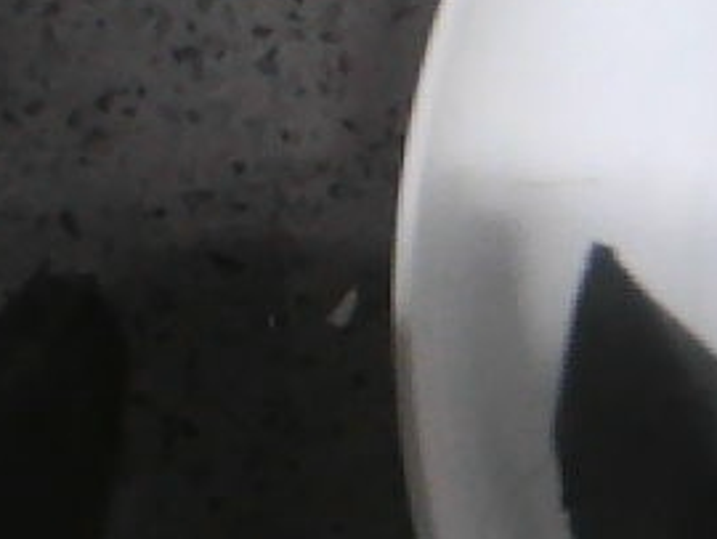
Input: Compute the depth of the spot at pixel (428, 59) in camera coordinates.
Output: 4.9 in
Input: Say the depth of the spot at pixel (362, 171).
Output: 5.7 in
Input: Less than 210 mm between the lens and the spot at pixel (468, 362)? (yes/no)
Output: yes
